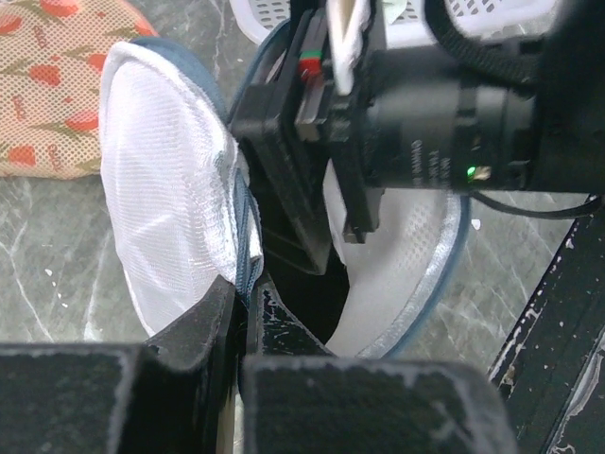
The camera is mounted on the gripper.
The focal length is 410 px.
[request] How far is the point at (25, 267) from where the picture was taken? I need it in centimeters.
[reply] 30.4
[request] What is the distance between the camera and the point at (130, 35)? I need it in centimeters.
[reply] 33.2
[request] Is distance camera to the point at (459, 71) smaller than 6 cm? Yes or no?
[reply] no
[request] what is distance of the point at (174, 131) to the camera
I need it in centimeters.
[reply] 14.0
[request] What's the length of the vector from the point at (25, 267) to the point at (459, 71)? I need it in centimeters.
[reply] 32.8
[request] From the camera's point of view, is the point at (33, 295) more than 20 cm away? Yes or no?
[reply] yes
